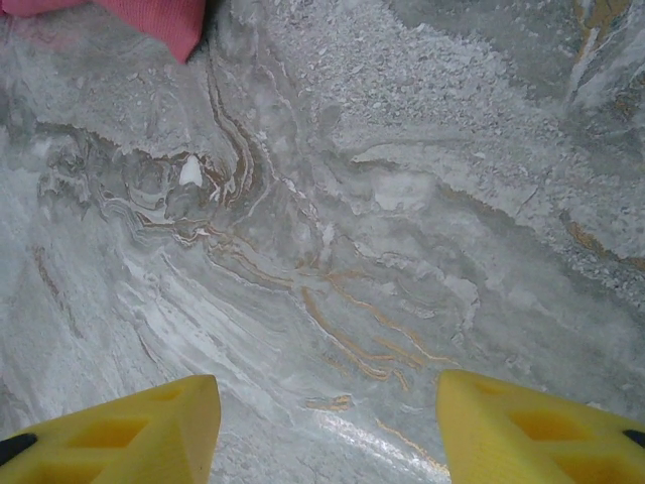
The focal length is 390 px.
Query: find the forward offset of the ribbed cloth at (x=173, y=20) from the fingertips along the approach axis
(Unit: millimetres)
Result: Close to 186mm.
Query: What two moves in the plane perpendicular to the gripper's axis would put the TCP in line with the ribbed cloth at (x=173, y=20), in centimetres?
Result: It's 8.6cm left and 9.1cm up.
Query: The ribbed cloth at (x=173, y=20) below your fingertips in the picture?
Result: No.
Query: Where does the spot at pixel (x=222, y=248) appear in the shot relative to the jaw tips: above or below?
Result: The spot at pixel (x=222, y=248) appears above the jaw tips in the shot.
